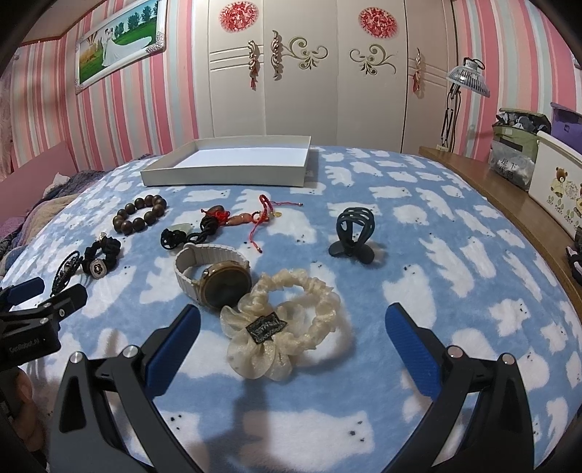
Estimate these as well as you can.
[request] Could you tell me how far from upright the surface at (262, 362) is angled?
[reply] 74 deg
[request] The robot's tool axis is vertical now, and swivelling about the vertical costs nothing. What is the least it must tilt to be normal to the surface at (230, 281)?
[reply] 77 deg
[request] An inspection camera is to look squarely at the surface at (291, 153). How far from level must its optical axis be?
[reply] 88 deg
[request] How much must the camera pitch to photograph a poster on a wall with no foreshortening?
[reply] 37 deg
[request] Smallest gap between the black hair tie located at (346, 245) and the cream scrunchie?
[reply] 6 cm
